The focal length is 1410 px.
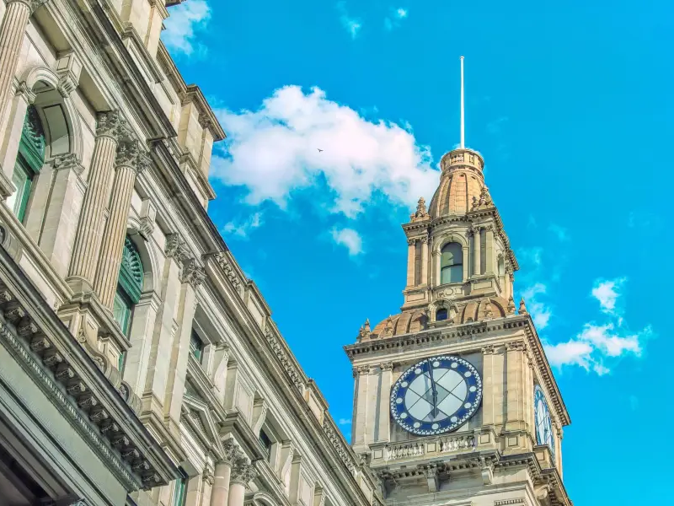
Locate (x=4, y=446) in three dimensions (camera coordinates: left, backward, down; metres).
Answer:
(5.34, -22.67, 3.11)

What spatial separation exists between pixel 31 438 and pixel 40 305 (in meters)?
2.24

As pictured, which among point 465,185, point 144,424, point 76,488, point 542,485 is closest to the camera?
point 76,488

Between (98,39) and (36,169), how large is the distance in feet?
12.2

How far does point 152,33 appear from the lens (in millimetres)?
35856

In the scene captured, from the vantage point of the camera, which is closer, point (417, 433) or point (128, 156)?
point (128, 156)

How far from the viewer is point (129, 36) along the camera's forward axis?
1329 inches

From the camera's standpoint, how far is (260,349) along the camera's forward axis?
40522mm

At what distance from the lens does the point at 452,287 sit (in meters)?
61.7

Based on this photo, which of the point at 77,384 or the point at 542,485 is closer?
the point at 77,384

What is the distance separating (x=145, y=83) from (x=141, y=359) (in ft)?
20.7

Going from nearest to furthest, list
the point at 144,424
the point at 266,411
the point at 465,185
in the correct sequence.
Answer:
the point at 144,424
the point at 266,411
the point at 465,185

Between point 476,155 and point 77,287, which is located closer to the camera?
point 77,287

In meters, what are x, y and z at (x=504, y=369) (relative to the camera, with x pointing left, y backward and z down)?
(-6.63, -55.97, 4.63)

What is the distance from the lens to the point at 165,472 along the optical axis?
88.1 feet

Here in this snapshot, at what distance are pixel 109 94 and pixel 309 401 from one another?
52.1ft

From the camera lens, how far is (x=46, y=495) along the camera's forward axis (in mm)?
23605

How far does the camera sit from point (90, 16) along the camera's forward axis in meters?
30.7

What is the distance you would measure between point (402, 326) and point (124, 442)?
1354 inches

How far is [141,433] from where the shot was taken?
1024 inches

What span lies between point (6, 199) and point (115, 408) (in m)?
4.55

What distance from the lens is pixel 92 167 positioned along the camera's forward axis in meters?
30.2

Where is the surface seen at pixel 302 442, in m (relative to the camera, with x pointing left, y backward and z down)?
(1.06, -42.96, 5.76)
